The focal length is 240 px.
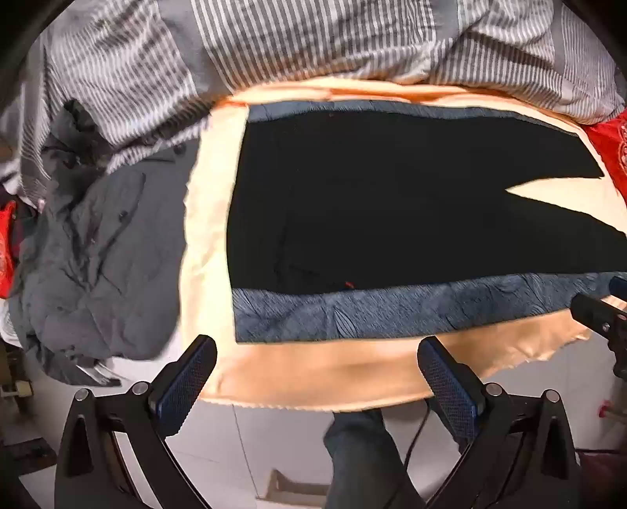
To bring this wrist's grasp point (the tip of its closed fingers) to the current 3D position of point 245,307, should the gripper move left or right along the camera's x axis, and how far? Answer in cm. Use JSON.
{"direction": "left", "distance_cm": 7.7}

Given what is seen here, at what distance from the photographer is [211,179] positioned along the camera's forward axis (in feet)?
1.014

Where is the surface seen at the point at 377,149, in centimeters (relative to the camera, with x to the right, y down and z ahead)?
(8.8, -16.0, 29.8)

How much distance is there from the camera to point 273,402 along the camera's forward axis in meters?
0.292

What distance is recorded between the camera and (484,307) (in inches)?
9.64

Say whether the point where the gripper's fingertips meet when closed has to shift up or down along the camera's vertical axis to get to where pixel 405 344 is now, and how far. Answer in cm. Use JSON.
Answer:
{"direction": "down", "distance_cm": 5.9}

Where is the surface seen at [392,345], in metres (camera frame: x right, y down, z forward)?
(0.092, 0.094, 0.262)

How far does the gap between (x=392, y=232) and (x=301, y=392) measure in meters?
0.232

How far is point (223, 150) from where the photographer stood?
0.324 meters

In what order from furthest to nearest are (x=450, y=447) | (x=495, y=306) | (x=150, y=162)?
(x=450, y=447)
(x=150, y=162)
(x=495, y=306)

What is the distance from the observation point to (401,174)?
0.287m

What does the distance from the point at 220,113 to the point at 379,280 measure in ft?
1.271

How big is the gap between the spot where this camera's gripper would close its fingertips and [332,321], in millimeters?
129

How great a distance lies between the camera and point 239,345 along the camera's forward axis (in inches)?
11.10

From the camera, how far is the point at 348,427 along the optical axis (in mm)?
383

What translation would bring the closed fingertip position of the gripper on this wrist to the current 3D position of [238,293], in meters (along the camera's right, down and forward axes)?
(-0.086, -0.002, 0.134)

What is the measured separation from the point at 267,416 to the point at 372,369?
1.990 feet

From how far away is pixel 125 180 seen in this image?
0.354m

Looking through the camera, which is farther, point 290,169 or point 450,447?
point 450,447

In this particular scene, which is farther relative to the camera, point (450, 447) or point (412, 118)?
point (450, 447)

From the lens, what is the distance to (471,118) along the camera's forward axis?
309mm

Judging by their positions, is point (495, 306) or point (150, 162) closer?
point (495, 306)

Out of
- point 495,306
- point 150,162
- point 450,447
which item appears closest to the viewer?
point 495,306

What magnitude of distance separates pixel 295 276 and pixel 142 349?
0.261 metres

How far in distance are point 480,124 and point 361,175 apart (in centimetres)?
28.0

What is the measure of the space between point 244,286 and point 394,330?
0.175m

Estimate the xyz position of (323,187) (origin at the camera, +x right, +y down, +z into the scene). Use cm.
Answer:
(1.2, -9.6, 28.7)
